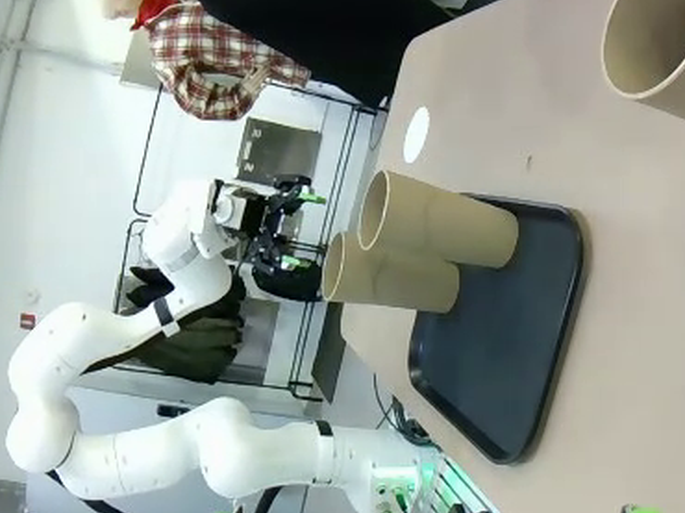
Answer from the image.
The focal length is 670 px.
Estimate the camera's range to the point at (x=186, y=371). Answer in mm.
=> 4315 millimetres
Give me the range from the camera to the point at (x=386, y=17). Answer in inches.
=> 76.5 inches
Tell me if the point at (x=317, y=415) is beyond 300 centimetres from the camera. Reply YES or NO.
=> YES
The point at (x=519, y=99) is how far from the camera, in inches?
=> 30.5 inches
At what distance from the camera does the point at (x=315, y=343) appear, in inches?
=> 185.2 inches
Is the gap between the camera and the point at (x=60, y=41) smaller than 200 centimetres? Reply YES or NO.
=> NO
